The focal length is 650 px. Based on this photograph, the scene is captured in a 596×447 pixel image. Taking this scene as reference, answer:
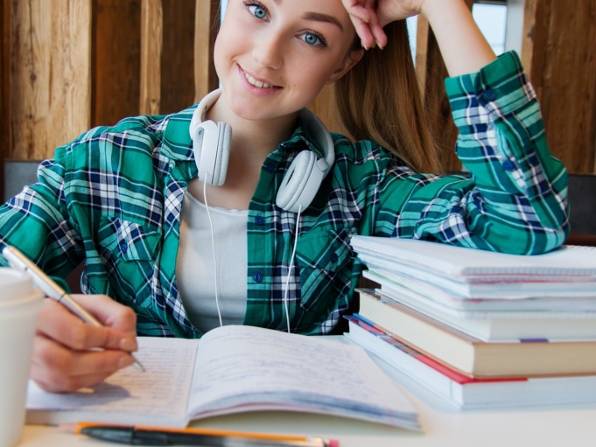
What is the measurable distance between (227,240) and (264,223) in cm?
8

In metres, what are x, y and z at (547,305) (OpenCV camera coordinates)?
(0.28, 0.09, 0.75)

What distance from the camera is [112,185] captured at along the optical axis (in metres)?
1.17

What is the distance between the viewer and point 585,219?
2.74 m

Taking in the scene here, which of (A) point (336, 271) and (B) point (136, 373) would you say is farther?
(A) point (336, 271)

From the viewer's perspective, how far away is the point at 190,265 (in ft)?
3.83

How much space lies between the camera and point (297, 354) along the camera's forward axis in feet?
2.40

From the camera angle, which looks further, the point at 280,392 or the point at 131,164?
the point at 131,164

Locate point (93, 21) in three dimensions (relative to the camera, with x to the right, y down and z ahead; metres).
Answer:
(-0.65, -0.64, 2.02)

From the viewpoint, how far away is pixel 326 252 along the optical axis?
49.0 inches

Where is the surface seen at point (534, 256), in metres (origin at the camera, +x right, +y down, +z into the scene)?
(0.31, 0.04, 0.86)

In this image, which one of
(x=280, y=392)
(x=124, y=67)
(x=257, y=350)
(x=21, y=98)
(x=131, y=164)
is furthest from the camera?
(x=124, y=67)

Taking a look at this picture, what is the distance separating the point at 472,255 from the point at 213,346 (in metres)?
0.34

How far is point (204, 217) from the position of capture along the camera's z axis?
1210 millimetres

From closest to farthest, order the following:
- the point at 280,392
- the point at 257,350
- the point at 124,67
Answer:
1. the point at 280,392
2. the point at 257,350
3. the point at 124,67

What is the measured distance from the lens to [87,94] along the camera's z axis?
2.03 metres

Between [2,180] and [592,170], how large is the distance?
2.40 m

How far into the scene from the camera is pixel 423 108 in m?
1.48

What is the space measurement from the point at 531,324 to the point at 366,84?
843 millimetres

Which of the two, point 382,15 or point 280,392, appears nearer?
point 280,392

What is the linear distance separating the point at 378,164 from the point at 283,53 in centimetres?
34

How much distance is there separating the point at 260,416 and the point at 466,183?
733 millimetres

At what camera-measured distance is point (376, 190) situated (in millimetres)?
1335
